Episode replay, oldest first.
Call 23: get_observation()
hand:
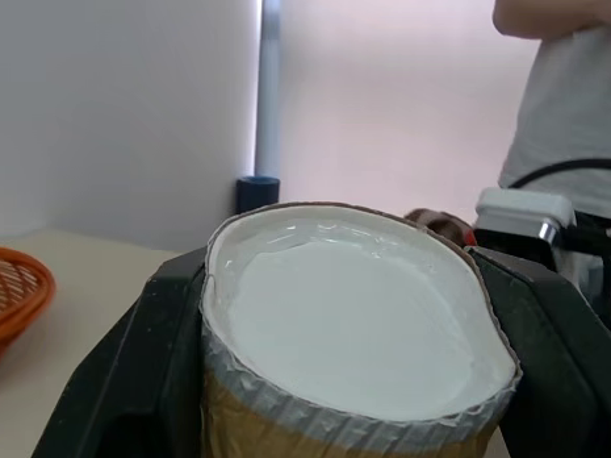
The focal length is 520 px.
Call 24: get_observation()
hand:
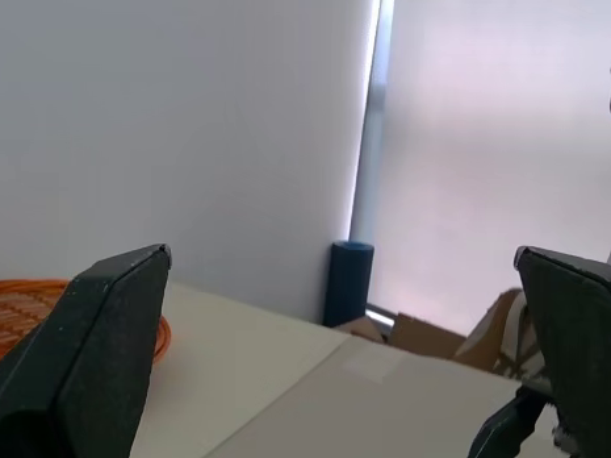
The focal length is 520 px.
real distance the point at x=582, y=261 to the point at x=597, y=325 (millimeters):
15
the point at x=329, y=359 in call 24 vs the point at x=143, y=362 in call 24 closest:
point at x=143, y=362 in call 24
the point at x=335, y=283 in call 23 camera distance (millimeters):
91
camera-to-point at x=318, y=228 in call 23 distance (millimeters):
104
